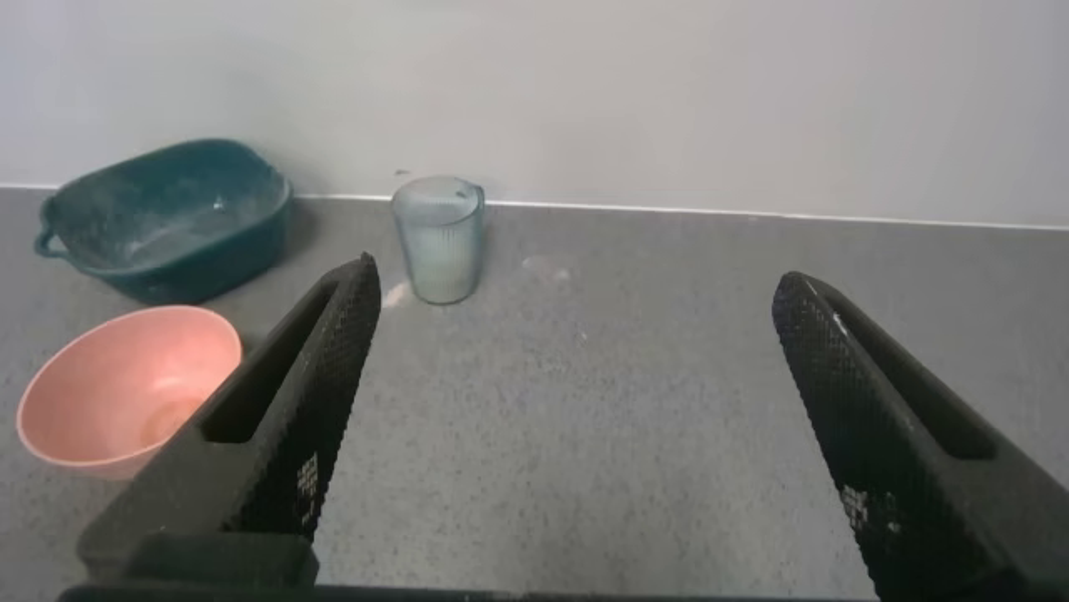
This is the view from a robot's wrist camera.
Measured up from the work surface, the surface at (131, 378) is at 1.3in.
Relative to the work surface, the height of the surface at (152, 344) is 2.0in.
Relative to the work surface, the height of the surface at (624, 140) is 3.7in.
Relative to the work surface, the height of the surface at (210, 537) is 13.4in.
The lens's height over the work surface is 15.9in.
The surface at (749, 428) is 0.0in above the work surface.
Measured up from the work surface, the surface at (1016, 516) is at 13.4in.
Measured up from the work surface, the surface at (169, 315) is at 2.8in.
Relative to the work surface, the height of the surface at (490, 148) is 2.9in.
